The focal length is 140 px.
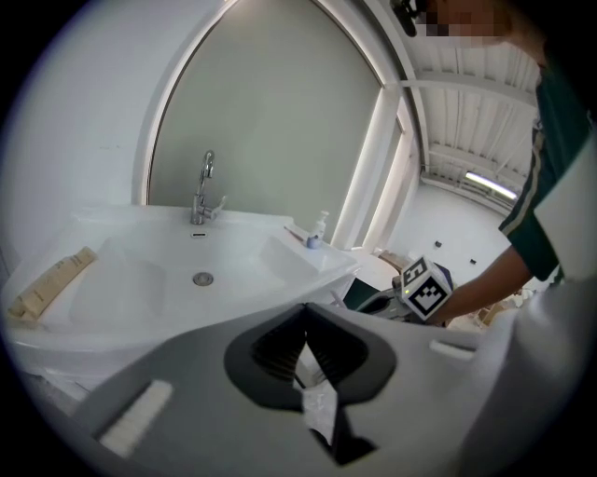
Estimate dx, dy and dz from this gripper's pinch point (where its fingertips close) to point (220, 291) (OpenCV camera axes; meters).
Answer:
(-0.263, 0.121, 0.286)

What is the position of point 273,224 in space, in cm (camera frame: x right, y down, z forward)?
(-14.5, -6.8, 74.9)

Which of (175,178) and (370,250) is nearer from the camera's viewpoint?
(175,178)

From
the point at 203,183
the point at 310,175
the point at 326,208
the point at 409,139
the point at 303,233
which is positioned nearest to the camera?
the point at 203,183

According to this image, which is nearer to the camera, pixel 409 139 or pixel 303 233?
pixel 303 233

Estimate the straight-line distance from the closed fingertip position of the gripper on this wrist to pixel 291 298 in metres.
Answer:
0.164

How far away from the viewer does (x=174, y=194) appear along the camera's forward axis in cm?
49.6

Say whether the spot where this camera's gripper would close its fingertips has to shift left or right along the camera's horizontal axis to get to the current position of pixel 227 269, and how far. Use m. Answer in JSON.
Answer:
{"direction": "left", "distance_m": 0.286}

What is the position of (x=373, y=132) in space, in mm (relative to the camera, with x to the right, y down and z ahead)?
(786, -1124, 1210)

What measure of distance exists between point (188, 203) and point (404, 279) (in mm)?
828

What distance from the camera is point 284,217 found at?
0.809m

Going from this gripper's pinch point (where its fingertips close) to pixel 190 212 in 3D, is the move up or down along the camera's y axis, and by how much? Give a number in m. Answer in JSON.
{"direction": "up", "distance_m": 0.143}

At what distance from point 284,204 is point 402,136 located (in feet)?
8.197

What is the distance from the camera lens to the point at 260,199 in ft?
2.653

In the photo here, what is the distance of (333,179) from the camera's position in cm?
118.0

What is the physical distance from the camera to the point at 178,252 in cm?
38.4

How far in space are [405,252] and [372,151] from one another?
3306 millimetres

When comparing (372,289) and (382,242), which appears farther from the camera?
(382,242)

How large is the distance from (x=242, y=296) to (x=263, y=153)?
712 millimetres

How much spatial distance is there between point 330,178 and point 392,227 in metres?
2.354

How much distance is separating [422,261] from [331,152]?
3.584 feet

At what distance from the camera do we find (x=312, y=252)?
1.881 ft

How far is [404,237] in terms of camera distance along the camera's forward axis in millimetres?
3402

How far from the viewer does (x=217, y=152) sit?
546 mm

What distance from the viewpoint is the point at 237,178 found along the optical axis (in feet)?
2.181

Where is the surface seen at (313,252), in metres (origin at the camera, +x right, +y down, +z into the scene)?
(0.056, 0.065, 0.583)

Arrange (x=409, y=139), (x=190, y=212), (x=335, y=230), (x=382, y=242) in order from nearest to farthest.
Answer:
1. (x=190, y=212)
2. (x=335, y=230)
3. (x=409, y=139)
4. (x=382, y=242)
